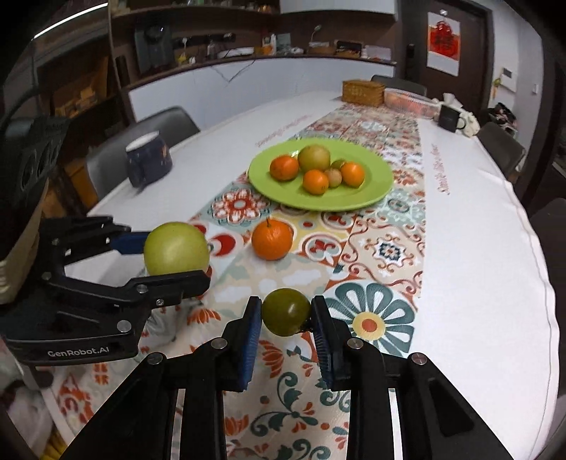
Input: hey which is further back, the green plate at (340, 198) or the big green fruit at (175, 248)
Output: The green plate
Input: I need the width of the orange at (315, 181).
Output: 3.5 centimeters
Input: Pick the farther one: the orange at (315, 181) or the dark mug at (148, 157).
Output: The dark mug
